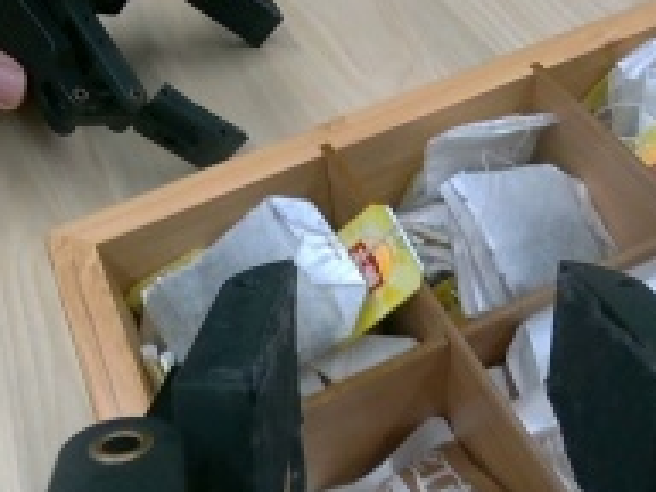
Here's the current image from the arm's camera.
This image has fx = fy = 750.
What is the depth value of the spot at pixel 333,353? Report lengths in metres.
approx. 0.185 metres
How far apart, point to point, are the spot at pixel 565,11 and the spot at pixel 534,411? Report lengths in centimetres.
approx. 25.5 centimetres
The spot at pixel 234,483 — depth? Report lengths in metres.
approx. 0.073 metres
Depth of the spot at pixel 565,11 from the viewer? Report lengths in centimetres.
approx. 36.1 centimetres
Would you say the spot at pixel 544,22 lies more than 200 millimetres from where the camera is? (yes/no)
yes
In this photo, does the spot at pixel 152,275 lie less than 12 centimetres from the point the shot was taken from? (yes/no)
no
